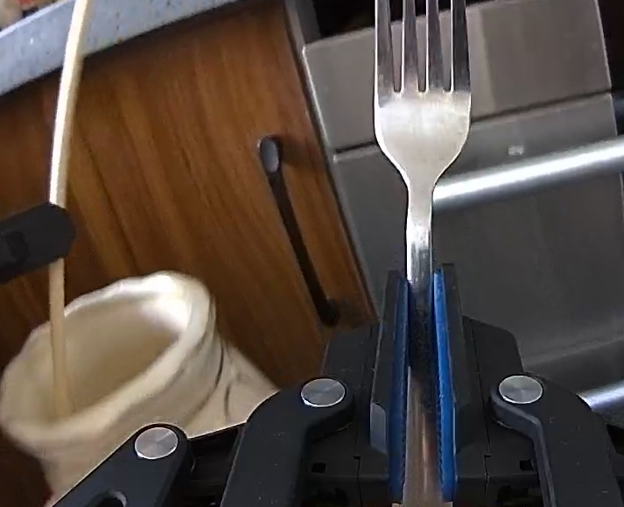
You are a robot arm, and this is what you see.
is point x=615, y=330 closer than 40 inches to the camera Yes.
is point x=119, y=314 closer than 4 inches to the camera No.
is point x=6, y=404 closer than 3 inches to the camera No.
is point x=559, y=341 closer than 30 inches to the camera Yes.
is point x=498, y=440 closer than 2 inches to the camera No.
is point x=598, y=115 closer than 20 inches to the camera Yes.
Tell me if point x=489, y=486 is nearer to the camera than 4 inches. Yes.
Find the real distance, not the image one, between point x=598, y=115 and point x=6, y=404. 14.4 inches.
